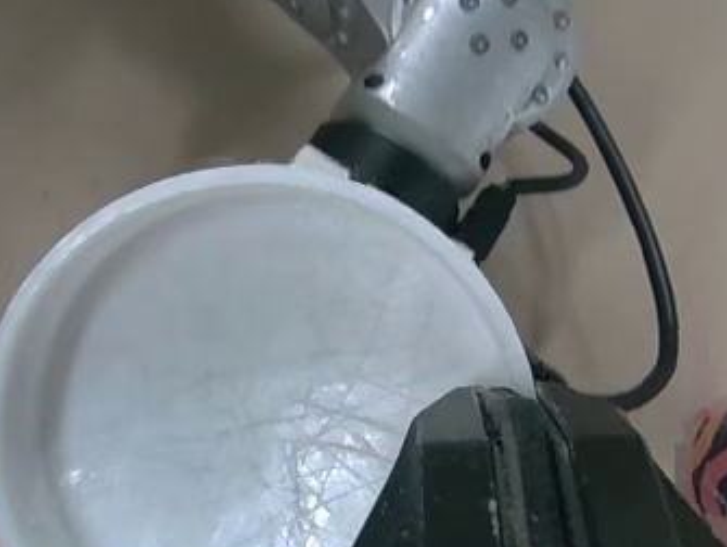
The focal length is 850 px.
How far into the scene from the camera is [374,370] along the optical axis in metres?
0.107

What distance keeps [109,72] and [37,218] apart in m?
0.055

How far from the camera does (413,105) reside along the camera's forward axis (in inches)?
9.02

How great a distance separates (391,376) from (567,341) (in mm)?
215

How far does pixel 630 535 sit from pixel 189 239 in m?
0.062

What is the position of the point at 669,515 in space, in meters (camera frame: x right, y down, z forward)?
(0.025, 0.019, 0.065)

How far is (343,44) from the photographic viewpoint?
253 millimetres

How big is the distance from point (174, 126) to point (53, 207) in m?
0.047

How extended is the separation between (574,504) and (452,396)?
0.022 metres

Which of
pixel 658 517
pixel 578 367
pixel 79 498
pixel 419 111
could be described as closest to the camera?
pixel 658 517

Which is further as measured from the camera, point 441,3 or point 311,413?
point 441,3

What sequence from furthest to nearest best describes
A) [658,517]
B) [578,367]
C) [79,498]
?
[578,367] → [79,498] → [658,517]

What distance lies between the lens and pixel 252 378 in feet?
0.347

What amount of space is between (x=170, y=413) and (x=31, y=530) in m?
0.020

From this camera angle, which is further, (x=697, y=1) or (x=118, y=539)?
(x=697, y=1)

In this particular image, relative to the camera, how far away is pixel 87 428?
0.329 feet

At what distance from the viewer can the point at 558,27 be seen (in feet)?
0.786

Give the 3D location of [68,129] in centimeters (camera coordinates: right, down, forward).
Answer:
(-9.1, -4.4, 27.5)

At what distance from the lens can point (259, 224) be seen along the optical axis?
0.342 ft

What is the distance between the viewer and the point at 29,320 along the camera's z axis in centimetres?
9.6

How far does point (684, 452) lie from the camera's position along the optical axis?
1.018ft

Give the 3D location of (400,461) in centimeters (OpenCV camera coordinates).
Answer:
(0.3, 1.7, 7.8)

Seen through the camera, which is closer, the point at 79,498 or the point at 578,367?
the point at 79,498
